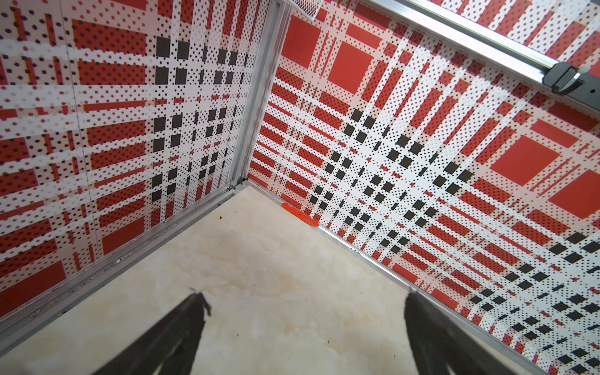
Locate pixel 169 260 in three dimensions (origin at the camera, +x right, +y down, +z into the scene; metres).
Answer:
(-0.220, 0.114, 0.344)

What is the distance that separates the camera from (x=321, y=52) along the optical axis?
43.6cm

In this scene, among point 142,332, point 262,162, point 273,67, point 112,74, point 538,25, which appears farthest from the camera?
point 262,162

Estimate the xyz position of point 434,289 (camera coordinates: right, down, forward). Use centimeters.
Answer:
(34.9, 26.2, 56.6)

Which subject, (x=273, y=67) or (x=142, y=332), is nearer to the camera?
(x=142, y=332)

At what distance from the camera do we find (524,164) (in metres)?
0.392

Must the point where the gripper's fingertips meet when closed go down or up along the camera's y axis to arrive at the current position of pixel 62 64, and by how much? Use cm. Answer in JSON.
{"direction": "up", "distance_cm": 15.7}

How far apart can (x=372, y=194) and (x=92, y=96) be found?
20.08 inches

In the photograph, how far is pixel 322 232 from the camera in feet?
1.903

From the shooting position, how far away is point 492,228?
458 millimetres

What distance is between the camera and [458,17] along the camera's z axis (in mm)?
322

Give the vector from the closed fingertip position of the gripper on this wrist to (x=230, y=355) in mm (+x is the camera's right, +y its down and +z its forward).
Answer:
(-99, 163, 189)

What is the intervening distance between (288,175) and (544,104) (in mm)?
510

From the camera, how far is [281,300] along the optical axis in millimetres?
367

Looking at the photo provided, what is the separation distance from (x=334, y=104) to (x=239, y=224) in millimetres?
323

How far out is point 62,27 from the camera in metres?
0.188

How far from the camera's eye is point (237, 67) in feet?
1.364

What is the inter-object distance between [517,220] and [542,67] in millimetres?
275

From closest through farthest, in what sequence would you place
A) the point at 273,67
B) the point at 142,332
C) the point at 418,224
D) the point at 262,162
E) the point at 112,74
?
the point at 112,74
the point at 142,332
the point at 273,67
the point at 418,224
the point at 262,162

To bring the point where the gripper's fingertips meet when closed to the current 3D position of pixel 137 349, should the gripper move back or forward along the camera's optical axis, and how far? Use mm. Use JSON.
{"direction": "back", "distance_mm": 30}

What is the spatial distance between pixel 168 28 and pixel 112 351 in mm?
370

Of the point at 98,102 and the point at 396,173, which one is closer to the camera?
the point at 98,102

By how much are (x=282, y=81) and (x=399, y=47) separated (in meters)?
0.247

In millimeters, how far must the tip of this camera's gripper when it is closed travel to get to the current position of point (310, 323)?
314

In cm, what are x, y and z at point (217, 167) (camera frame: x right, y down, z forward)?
(-21.8, -4.2, 53.0)

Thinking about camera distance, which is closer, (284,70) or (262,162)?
(284,70)

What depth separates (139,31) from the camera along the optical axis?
0.241 metres
